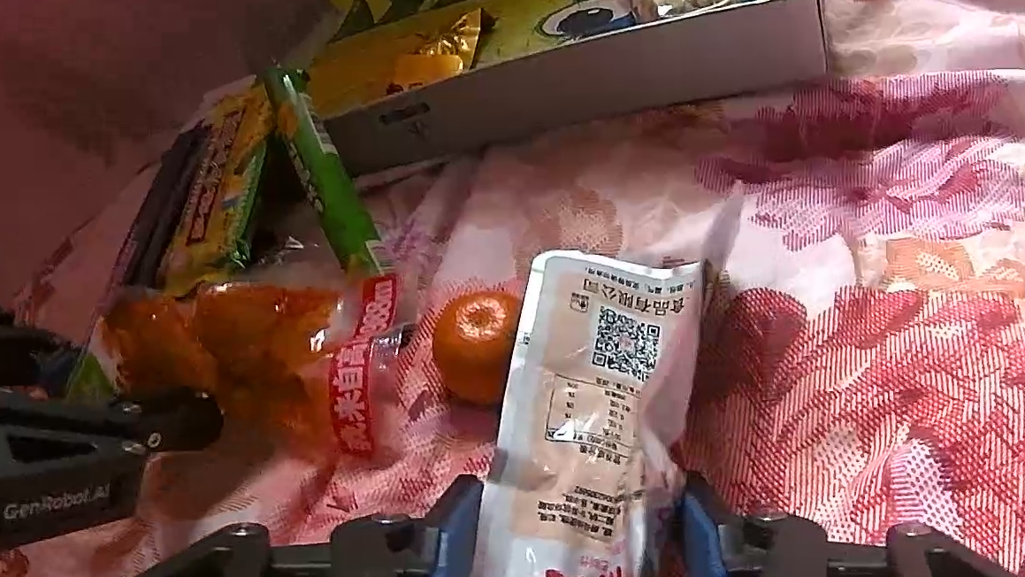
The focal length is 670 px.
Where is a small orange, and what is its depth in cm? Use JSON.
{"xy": [475, 329], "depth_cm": 19.2}
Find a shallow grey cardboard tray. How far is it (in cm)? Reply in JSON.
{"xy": [750, 45], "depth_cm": 21.1}
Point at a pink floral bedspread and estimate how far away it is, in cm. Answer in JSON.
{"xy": [996, 317], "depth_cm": 15.6}
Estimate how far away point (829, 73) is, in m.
0.22
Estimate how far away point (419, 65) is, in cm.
30.1
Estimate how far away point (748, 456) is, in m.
0.17
